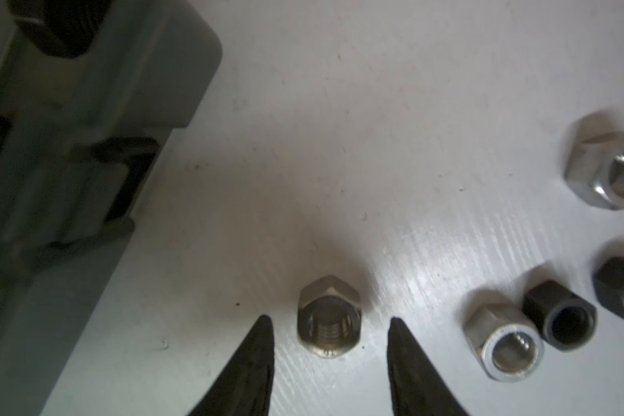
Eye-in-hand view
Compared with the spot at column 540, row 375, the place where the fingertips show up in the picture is higher.
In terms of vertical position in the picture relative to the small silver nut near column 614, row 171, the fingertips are further down.
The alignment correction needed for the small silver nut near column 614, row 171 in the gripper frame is 103 millimetres right and 47 millimetres up.
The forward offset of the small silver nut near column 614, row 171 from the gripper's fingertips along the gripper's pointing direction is 26 millimetres.
